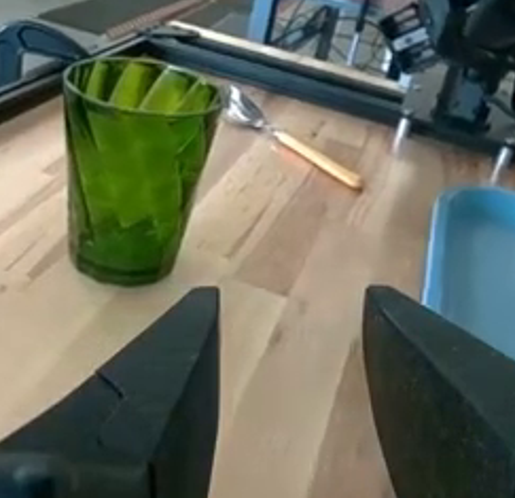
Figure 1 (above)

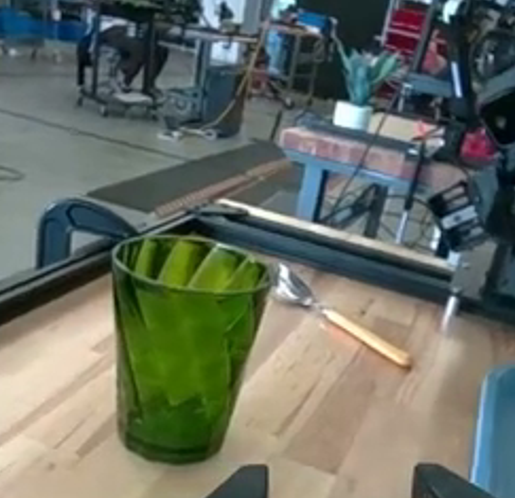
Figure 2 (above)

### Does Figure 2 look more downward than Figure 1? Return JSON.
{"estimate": "no"}

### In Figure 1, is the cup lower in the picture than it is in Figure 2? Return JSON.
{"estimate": "no"}

